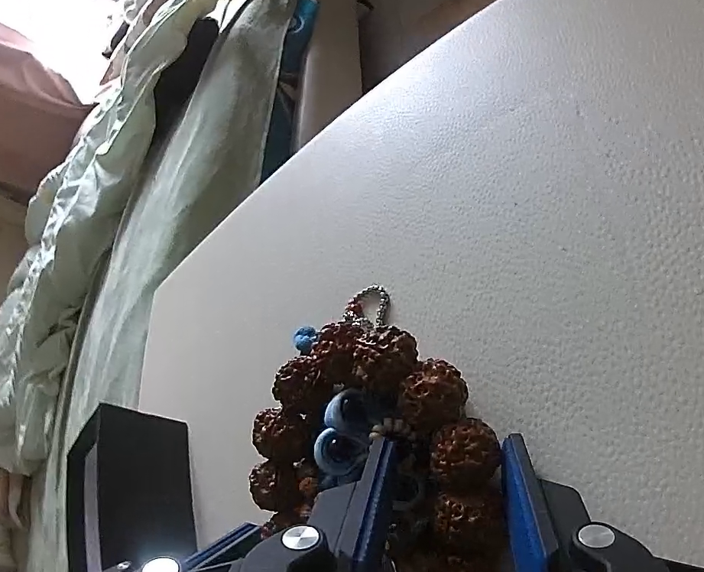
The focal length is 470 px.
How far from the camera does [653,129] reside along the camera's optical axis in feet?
0.383

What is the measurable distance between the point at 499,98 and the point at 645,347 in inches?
4.66

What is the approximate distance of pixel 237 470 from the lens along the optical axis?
220mm

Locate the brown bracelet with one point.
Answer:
(452, 453)

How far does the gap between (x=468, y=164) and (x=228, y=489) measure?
0.633 ft

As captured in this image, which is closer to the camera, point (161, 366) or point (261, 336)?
point (261, 336)

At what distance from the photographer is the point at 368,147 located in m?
0.230

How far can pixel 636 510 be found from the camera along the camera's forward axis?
0.283 ft

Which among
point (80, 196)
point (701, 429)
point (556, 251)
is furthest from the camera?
point (80, 196)

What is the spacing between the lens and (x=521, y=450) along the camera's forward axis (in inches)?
3.89

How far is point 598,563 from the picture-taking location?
58mm

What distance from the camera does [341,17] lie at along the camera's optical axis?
45.47 inches

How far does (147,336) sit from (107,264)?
393 millimetres

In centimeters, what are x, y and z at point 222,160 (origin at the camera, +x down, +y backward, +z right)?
(-16.0, -57.1, -16.9)

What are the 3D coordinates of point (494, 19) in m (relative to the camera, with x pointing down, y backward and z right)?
(-0.132, -0.196, 0.062)

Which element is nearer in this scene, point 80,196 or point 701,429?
point 701,429

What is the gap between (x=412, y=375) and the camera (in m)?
0.124

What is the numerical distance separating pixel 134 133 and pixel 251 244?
22.51 inches
